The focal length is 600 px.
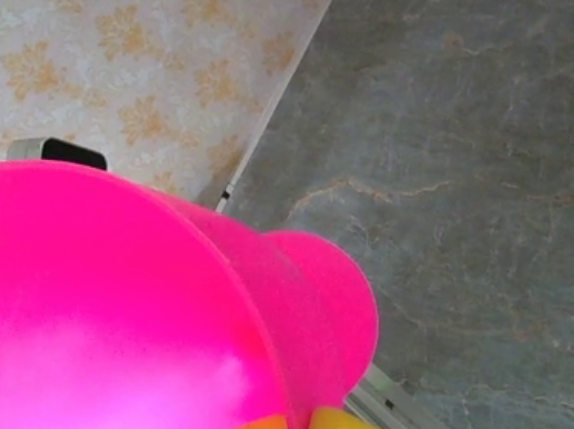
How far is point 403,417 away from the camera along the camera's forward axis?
1.525 feet

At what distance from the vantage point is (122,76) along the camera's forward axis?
0.623 m

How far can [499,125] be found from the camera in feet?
1.535

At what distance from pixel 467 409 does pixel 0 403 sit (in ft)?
1.186

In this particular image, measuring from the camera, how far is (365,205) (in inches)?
21.23

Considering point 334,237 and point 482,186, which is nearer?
point 482,186

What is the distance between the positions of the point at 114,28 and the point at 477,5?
34.5cm

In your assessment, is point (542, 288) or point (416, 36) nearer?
point (542, 288)

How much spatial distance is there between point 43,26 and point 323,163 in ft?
0.950

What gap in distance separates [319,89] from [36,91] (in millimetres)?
276

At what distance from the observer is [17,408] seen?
14.2 centimetres

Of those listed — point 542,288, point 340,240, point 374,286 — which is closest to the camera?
point 542,288

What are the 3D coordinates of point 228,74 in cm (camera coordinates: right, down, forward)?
(-6.7, -16.1, 69.6)

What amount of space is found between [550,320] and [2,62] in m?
0.508

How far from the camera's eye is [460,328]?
448 millimetres

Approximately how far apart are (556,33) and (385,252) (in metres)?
0.219

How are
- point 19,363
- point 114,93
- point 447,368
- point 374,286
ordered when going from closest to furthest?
point 19,363 < point 447,368 < point 374,286 < point 114,93

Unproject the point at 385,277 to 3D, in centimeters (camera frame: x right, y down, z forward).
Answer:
(8.3, 5.3, 50.5)

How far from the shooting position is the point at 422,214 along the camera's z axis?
496 mm

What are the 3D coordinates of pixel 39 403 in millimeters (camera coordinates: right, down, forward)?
(-59, 45, 145)

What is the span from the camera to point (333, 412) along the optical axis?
0.291ft

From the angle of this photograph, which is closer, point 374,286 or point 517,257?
point 517,257

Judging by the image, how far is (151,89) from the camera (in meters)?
0.648
